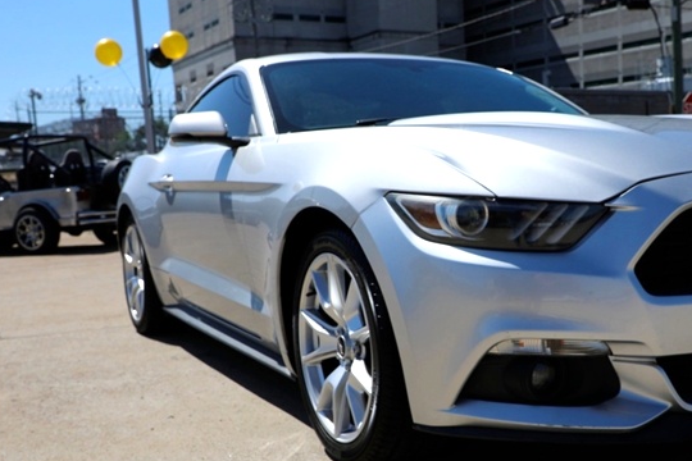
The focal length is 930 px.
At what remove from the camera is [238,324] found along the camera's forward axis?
3976 millimetres

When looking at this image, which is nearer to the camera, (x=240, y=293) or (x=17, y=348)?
(x=240, y=293)

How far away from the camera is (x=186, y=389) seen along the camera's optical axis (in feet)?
14.3

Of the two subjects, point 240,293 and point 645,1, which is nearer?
point 240,293

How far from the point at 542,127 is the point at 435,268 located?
2.32ft

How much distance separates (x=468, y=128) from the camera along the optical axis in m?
2.94

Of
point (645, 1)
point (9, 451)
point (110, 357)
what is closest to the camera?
point (9, 451)

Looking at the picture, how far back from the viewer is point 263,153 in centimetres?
369

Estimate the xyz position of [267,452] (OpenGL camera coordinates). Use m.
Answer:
(-0.28, -0.81, -3.36)

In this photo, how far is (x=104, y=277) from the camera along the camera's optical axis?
31.6ft

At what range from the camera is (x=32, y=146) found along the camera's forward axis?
13.7m

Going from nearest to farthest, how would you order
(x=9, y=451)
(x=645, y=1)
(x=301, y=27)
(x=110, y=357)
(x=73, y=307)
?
(x=9, y=451) → (x=110, y=357) → (x=73, y=307) → (x=645, y=1) → (x=301, y=27)

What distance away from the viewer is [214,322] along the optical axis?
435cm

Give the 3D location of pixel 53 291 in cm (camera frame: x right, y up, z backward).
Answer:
(-257, -56, -858)

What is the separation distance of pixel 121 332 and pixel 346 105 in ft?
9.22

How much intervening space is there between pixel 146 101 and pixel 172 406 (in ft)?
71.6

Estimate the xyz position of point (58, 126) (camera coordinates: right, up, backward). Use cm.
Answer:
(-1750, 629, -6046)

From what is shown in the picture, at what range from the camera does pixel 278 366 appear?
3.54m

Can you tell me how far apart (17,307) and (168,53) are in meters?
14.8

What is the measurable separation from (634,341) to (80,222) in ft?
38.9

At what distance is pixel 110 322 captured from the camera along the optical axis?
6.50m

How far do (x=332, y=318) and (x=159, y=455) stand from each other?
0.87 m

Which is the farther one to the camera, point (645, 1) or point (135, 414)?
point (645, 1)
